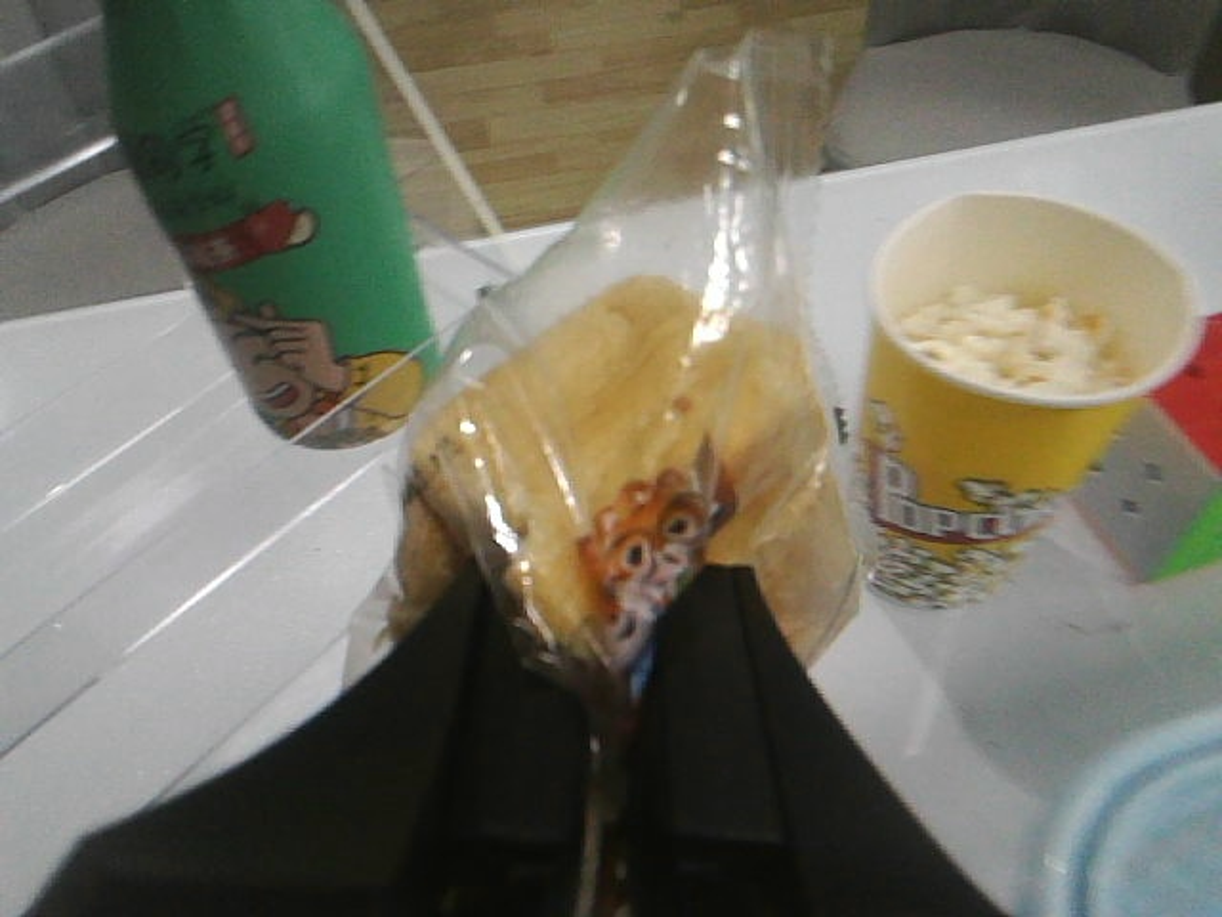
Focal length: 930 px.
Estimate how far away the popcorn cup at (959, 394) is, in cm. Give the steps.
True span ≈ 15.4 cm
Edge pixels: (867, 506), (1104, 219)
Apparent span = √((1104 - 867)² + (506 - 219)²) = 372 px
Distance from the camera = focal length × true span / apparent span = 930 × 15.4 / 372 = 38.5 cm
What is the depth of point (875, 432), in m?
0.40
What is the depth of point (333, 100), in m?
0.23
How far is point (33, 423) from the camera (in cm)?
59.0
